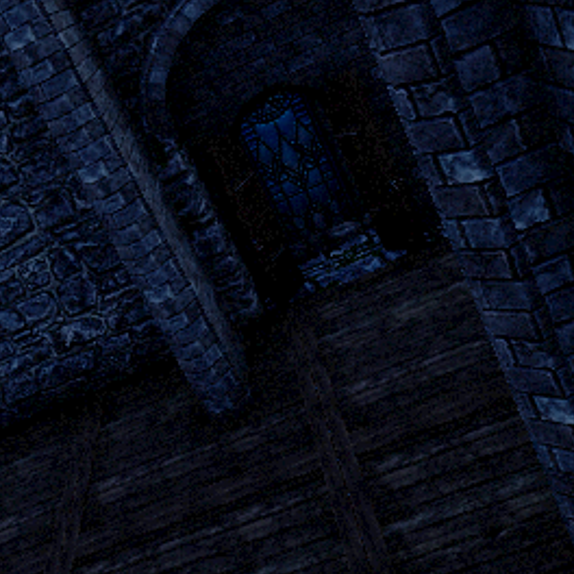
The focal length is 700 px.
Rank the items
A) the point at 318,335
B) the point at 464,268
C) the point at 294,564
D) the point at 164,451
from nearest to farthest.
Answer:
the point at 464,268, the point at 294,564, the point at 164,451, the point at 318,335

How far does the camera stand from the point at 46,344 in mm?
9481

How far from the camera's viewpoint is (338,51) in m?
8.93

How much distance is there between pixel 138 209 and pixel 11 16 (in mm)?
2291

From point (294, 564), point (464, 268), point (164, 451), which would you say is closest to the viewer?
point (464, 268)

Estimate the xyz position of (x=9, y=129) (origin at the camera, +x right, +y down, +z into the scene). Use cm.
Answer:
(-349, -198, 812)

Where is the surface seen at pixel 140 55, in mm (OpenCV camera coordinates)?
(-1768, -2812, 7952)

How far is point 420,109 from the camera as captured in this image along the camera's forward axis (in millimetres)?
3440

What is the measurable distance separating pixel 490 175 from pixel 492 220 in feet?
0.77

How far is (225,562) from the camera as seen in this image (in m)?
6.48

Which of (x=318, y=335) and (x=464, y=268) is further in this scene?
(x=318, y=335)

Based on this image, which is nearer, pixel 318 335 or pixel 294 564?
pixel 294 564

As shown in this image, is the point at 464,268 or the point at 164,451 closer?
the point at 464,268

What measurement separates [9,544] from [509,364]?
239 inches

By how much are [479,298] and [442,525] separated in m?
2.70

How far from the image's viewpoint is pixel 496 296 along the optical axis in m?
3.93

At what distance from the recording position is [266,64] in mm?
8871

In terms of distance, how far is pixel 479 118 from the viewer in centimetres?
337

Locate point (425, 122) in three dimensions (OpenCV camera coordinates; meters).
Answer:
(0.64, -0.82, 3.48)

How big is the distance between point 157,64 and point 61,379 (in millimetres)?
4670

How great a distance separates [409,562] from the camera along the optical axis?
5.87 meters

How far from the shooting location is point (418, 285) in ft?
29.7

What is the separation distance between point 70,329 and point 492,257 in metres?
6.97
